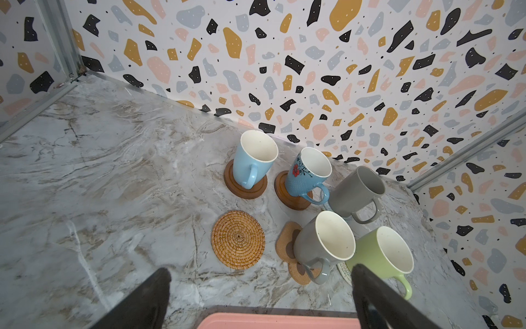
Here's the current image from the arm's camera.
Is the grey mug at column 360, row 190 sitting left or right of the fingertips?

I'd say right.

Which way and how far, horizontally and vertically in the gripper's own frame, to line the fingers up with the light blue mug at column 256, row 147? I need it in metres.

The alignment correction needed for the light blue mug at column 256, row 147 in gripper coordinates is 0.007 metres to the left and 0.053 metres down.

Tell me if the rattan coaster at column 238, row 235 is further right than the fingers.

No

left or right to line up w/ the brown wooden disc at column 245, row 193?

Pretty sure it's left.

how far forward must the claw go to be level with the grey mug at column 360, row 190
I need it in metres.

0.297 metres from the fingertips.

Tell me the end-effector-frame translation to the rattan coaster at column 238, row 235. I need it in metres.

It's 0.042 metres to the left, 0.180 metres down and 0.205 metres forward in the gripper's frame.

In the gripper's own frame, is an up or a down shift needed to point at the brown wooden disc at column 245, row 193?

The gripper should go down.

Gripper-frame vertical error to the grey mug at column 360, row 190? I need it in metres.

For the arm to point straight at the grey mug at column 360, row 190, its up/down shift in the gripper frame is 0.140 metres down.

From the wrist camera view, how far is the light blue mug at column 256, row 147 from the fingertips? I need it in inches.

I'd put it at 12.8 inches.

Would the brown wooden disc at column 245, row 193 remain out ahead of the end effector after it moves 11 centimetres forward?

Yes

